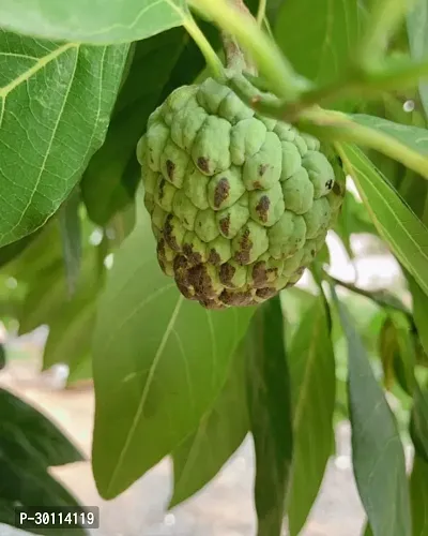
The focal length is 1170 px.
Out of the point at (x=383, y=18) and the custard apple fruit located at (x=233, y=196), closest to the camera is the point at (x=383, y=18).
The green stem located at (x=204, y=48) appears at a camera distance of 38.7 centimeters.
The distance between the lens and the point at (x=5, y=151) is 36.8 centimeters.
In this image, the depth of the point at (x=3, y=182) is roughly 37.0 centimeters.
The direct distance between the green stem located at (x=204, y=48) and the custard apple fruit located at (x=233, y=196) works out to 5.0 centimeters.
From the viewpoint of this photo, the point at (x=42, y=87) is 36.7 centimeters away.
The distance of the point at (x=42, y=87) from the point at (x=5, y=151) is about 2.3 centimeters.
